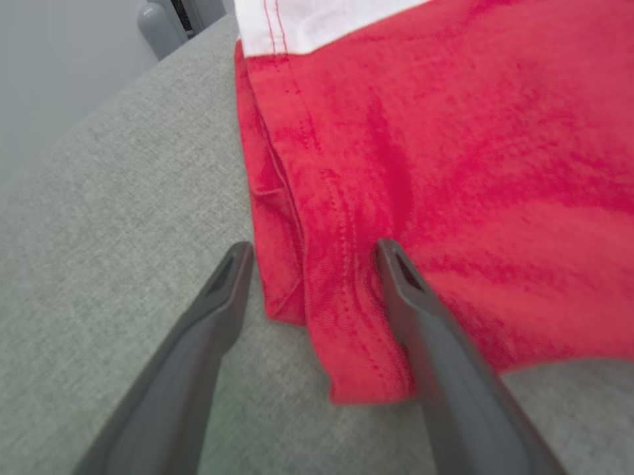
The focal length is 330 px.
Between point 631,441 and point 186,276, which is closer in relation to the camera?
point 631,441

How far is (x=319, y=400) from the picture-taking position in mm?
94

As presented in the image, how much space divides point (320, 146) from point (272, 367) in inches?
3.19

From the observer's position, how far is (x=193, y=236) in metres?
0.126

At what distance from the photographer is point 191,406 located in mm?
62

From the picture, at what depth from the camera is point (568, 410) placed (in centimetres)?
8.3

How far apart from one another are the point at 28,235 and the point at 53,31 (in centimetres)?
29.4

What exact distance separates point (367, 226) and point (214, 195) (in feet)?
0.210

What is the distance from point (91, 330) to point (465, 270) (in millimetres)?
133

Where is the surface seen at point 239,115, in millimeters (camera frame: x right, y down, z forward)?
(-34, -54, 141)

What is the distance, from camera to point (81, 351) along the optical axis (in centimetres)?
11.4

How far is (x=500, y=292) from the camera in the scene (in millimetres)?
100

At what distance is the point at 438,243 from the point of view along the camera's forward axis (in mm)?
111

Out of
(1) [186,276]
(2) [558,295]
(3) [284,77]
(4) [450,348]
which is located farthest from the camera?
(3) [284,77]

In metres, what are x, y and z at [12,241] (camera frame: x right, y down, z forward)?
(-0.138, 0.002, 0.144)

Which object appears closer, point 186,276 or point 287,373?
point 287,373

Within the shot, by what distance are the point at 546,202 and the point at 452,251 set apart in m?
0.042

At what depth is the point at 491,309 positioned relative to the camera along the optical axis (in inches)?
3.77

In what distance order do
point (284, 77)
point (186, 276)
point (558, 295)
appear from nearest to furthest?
point (558, 295), point (186, 276), point (284, 77)

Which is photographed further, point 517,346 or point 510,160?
point 510,160

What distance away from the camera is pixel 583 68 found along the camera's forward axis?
124 mm

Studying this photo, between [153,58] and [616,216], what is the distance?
47.1 cm

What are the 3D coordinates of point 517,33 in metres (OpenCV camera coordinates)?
(0.092, -0.093, 0.139)
